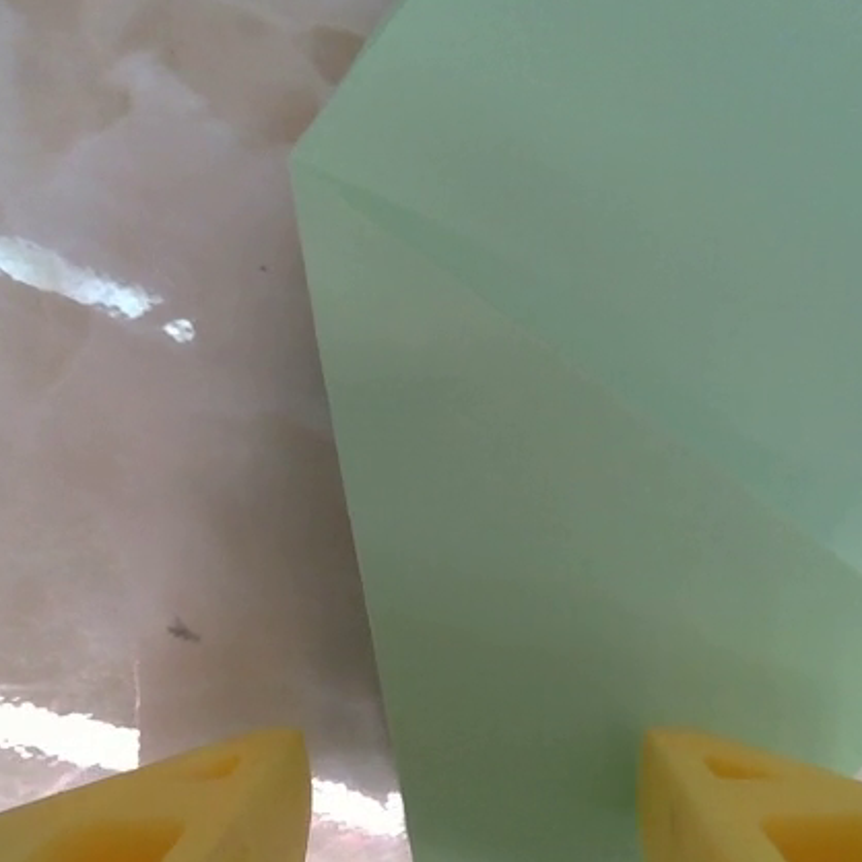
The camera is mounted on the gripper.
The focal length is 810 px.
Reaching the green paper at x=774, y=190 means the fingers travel 37 millimeters to the right, 59 millimeters up and 36 millimeters forward.
